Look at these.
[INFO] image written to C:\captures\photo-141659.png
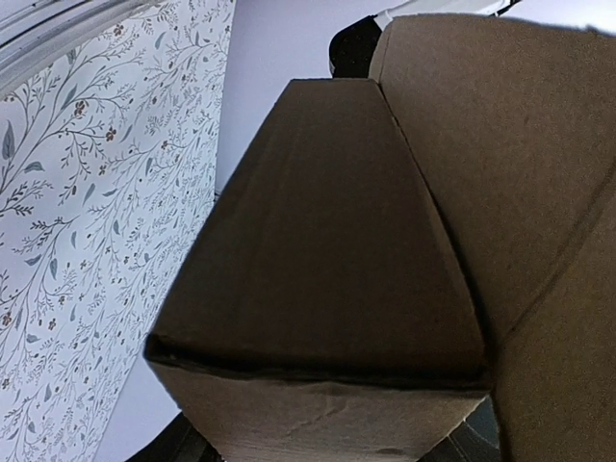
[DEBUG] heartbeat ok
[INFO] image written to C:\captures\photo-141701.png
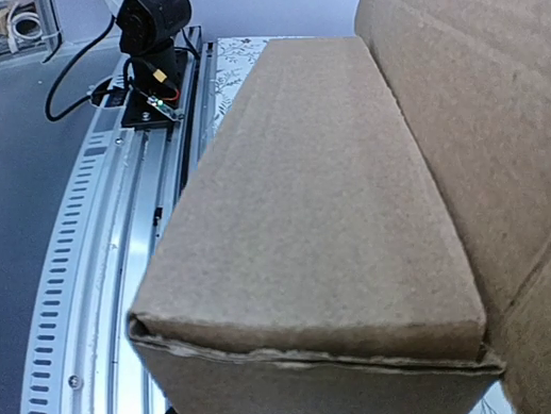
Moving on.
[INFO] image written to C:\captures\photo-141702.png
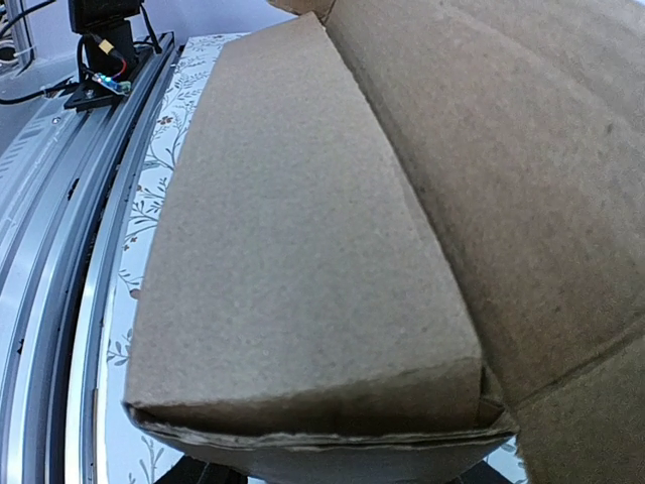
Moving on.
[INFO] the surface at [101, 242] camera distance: 186 mm
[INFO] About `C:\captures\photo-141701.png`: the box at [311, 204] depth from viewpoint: 62 mm
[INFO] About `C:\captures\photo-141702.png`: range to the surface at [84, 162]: 221 mm
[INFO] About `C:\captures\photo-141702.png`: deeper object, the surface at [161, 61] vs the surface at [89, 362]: the surface at [161, 61]
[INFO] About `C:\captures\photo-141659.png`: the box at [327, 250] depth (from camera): 56 mm
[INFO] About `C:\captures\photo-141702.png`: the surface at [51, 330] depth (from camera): 134 mm
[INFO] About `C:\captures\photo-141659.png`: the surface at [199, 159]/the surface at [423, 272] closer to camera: the surface at [423, 272]
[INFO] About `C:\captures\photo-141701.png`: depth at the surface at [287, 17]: 623 mm
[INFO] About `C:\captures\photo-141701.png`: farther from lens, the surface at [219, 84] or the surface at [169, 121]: the surface at [219, 84]
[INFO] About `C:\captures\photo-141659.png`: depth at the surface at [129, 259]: 519 mm
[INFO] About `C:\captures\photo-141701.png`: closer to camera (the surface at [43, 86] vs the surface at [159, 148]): the surface at [159, 148]
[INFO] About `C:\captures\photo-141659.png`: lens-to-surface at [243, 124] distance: 782 mm
